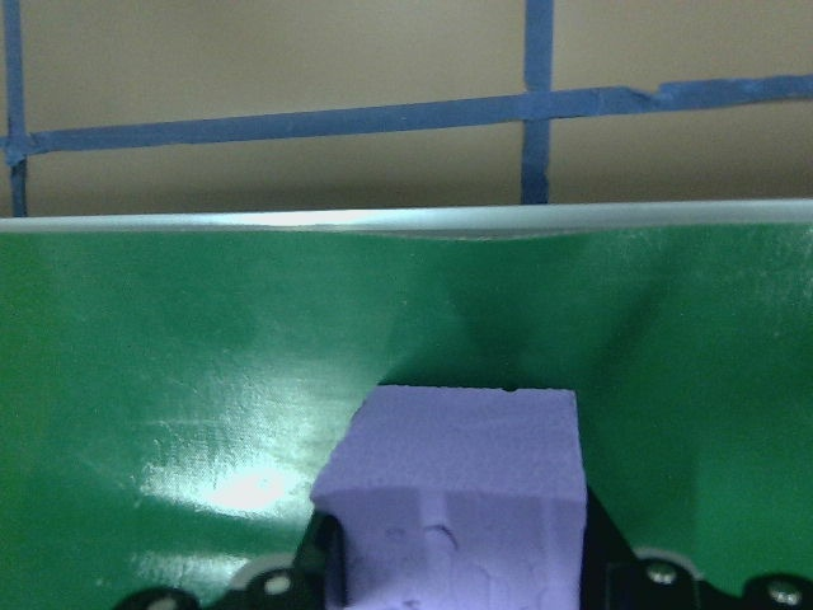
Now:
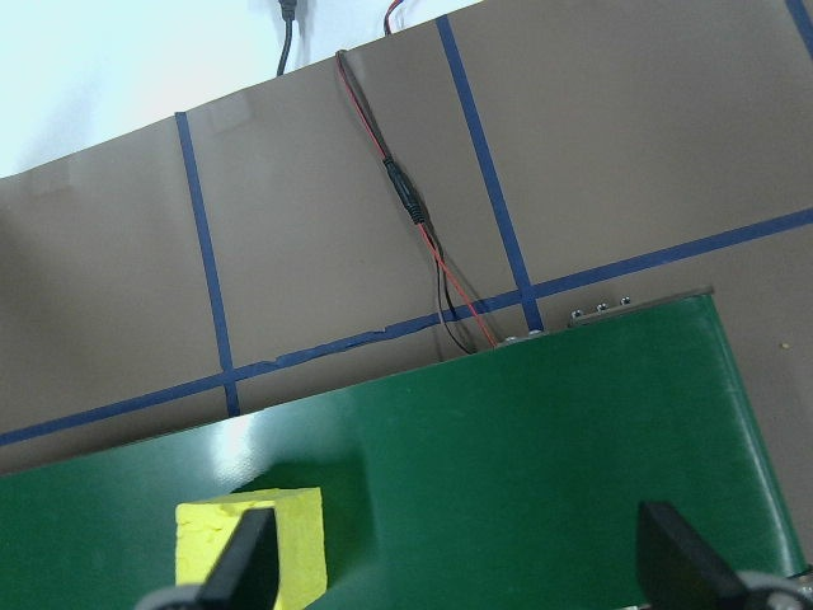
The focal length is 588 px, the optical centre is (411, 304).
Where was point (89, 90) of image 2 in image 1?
out of view
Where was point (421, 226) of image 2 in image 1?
out of view
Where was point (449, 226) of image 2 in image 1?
out of view
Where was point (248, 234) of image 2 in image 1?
out of view
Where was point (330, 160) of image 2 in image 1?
out of view
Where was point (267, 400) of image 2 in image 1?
[615, 174]
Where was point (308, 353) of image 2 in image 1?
[735, 91]
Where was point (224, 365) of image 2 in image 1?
[532, 80]
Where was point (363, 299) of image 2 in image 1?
out of view
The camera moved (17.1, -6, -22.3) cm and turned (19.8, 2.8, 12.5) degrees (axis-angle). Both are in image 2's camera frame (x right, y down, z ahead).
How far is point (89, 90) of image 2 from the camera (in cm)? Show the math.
Same point in image 1: out of view, so can't triangulate
Depth by eye ≈ 55.9 cm
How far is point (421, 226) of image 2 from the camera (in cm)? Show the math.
Same point in image 1: out of view, so can't triangulate
Depth by eye ≈ 44.5 cm
